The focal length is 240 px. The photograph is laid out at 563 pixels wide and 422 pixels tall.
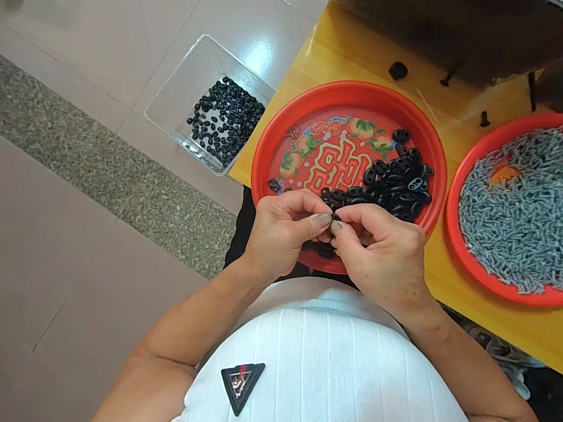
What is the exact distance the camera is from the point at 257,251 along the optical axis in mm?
234

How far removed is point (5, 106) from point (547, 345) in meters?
1.685

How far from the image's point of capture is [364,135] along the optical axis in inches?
12.70

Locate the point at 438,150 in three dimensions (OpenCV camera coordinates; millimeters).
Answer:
(193, -75, 296)

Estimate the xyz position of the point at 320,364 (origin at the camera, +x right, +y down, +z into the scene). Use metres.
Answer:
(0.032, 0.127, 0.199)

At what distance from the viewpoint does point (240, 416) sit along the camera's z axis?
0.170 meters

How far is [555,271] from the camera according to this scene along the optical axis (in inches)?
12.10

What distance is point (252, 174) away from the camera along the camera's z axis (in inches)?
12.23

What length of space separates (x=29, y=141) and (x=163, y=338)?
111.9cm

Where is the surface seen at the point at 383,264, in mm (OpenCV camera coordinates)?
(85, 44, 199)

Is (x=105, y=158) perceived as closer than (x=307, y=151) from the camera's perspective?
No

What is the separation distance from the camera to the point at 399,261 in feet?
0.631

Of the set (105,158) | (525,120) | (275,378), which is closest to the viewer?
(275,378)

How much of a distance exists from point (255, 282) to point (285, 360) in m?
0.080

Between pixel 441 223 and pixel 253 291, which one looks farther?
pixel 441 223

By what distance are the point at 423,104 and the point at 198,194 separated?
72.9 cm

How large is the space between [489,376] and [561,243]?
0.198 metres

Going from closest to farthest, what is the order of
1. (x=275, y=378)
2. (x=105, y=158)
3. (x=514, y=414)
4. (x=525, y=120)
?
(x=275, y=378)
(x=514, y=414)
(x=525, y=120)
(x=105, y=158)

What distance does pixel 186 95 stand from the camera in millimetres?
831

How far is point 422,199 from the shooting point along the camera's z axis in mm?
306

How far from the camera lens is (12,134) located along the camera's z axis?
912 millimetres

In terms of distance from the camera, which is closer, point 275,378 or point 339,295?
point 275,378

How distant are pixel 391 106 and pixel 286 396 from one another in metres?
0.330
